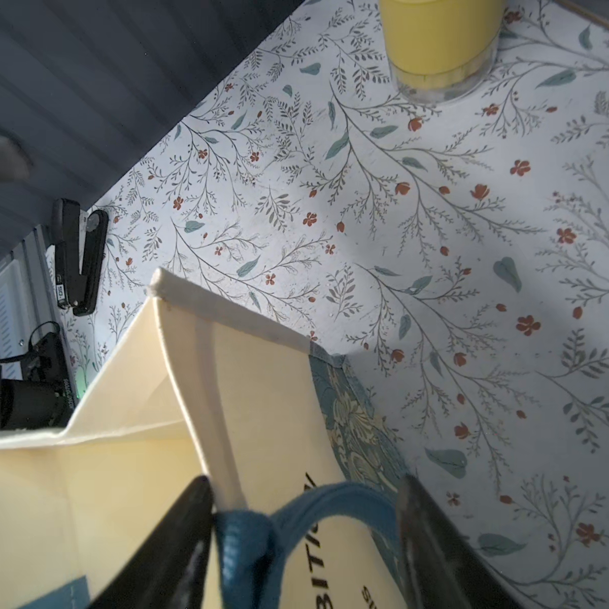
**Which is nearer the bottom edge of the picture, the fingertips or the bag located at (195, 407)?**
The fingertips are nearer the bottom of the picture than the bag located at (195, 407).

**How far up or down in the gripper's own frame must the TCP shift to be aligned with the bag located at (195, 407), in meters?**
It's 0.02 m up in the gripper's frame.

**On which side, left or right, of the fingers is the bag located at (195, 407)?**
I'd say left.

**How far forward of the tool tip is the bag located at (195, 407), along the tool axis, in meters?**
0.01 m ahead.

